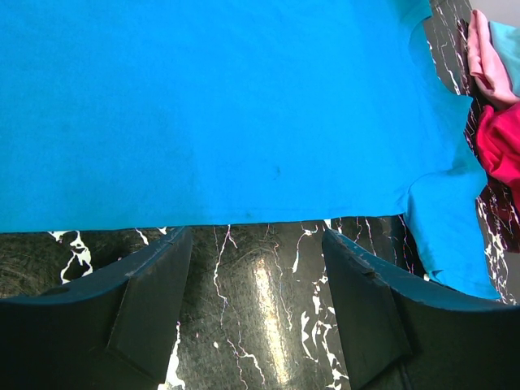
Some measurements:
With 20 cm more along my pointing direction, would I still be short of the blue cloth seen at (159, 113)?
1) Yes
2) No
2
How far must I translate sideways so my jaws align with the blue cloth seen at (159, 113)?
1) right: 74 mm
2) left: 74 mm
2
